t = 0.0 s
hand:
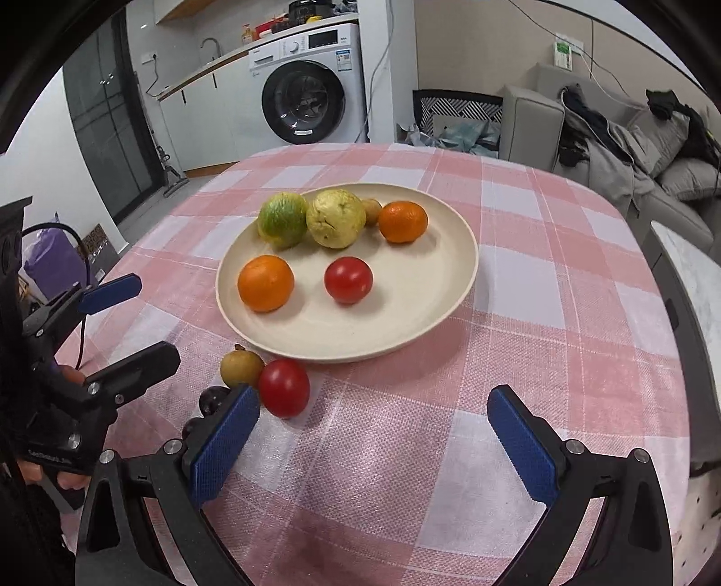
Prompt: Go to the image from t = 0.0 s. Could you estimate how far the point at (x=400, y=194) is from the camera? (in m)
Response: 0.245m

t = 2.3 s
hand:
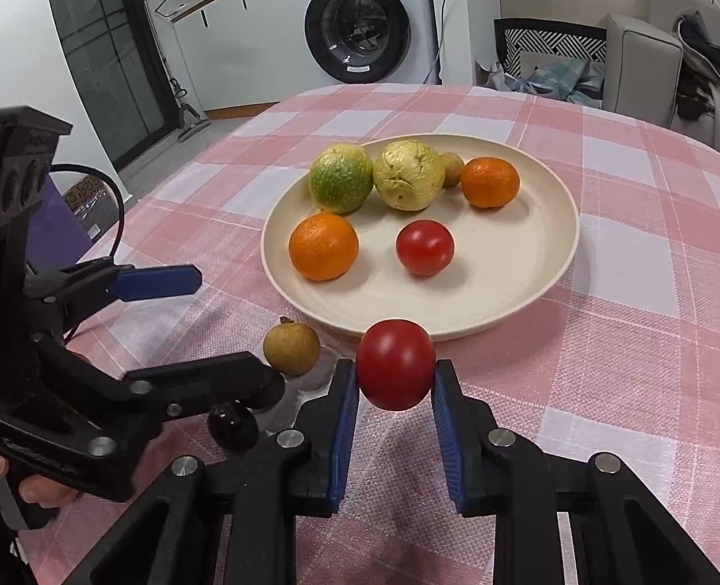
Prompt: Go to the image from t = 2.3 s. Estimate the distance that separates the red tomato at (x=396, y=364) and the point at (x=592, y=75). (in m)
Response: 1.791m

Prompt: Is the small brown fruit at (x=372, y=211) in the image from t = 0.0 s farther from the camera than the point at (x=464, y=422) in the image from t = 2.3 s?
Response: yes

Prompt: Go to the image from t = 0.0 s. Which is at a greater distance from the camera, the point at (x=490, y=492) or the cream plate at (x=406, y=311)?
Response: the cream plate at (x=406, y=311)

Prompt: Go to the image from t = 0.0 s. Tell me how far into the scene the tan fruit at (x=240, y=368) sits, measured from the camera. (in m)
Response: 0.139m

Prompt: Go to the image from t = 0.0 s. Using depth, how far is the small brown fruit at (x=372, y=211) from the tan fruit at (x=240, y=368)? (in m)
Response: 0.162m

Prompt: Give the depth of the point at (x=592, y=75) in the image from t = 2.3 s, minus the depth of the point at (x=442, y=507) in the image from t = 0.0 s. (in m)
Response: 1.026m

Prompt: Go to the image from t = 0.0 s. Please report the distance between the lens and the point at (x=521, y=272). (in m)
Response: 0.201m

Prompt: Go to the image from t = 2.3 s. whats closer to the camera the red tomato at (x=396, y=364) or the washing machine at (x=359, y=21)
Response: the red tomato

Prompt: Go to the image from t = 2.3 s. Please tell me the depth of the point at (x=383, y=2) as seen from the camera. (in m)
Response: 0.954m

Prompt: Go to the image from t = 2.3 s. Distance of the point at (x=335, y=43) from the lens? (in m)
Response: 1.234m

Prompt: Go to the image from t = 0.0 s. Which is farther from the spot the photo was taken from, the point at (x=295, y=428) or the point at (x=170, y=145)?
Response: the point at (x=170, y=145)

